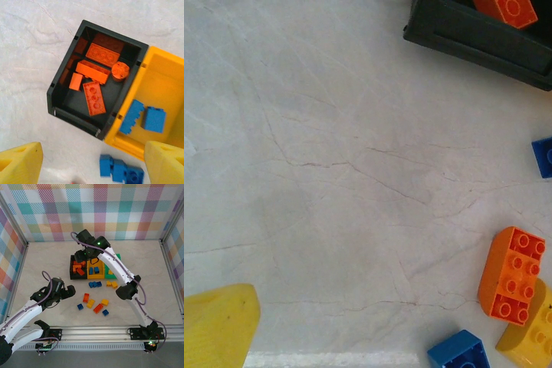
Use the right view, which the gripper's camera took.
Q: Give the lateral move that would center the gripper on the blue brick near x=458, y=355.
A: right by 3.2 cm
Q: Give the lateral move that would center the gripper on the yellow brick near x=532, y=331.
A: right by 8.9 cm
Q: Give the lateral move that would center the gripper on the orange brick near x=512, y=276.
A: right by 7.3 cm
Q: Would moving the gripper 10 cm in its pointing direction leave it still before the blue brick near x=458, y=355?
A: nope
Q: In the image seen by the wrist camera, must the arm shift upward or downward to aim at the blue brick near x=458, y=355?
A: down
